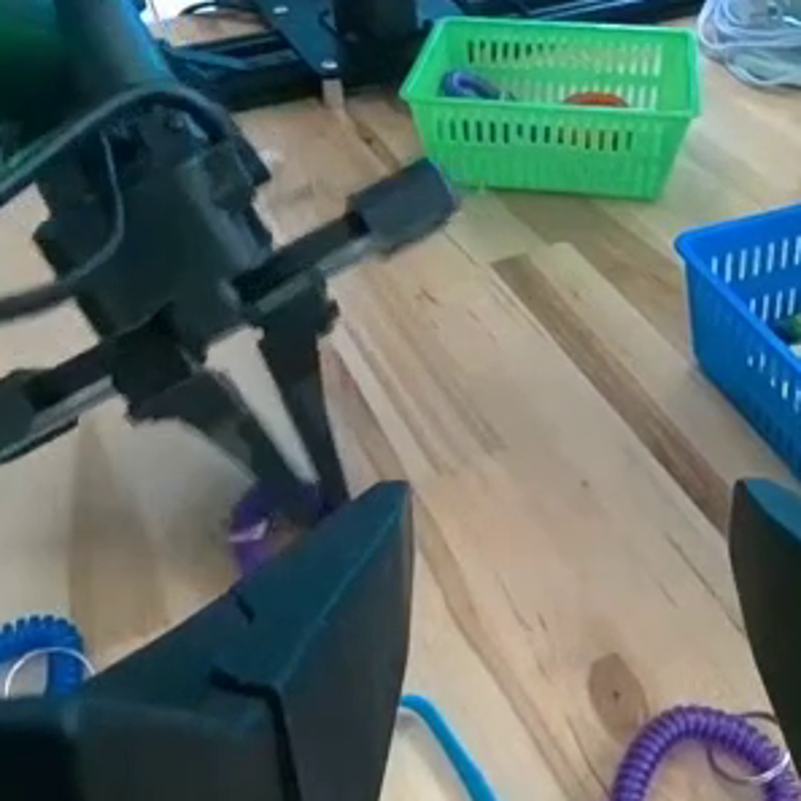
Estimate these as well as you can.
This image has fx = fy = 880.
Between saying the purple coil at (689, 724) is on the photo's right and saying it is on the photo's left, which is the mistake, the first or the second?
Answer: the second
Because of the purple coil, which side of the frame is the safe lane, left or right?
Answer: left
